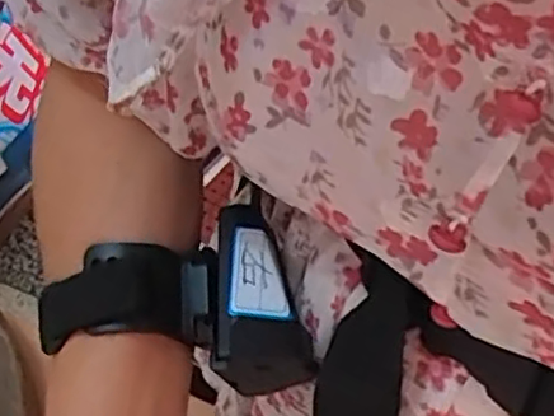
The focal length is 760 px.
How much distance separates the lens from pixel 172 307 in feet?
0.98

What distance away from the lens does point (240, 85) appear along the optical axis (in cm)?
22.9

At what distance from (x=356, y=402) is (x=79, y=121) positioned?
155mm

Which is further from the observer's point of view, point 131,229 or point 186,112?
point 131,229

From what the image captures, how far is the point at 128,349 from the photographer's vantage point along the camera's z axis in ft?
0.95

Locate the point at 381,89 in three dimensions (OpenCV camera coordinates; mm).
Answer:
(26, -31, 203)

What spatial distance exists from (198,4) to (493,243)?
0.325ft

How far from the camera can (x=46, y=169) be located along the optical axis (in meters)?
0.31

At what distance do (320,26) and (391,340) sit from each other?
0.375 ft

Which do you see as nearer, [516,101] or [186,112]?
[516,101]

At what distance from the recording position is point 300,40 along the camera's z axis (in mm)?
211

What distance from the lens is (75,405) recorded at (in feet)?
0.92

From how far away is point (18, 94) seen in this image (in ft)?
4.55

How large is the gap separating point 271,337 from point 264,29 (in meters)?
0.13

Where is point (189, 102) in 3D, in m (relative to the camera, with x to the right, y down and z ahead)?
(-0.031, -0.038, 0.268)

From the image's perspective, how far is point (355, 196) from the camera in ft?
0.72

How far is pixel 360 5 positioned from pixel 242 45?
0.04 m

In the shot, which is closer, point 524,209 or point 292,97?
point 524,209

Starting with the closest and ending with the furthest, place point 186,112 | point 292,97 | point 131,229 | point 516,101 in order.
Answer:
1. point 516,101
2. point 292,97
3. point 186,112
4. point 131,229

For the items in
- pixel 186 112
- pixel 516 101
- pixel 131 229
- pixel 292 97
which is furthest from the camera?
pixel 131 229

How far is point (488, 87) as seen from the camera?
0.19 metres

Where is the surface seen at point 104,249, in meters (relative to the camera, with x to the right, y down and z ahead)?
(-0.069, 0.017, 0.298)

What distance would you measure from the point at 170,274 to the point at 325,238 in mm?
64
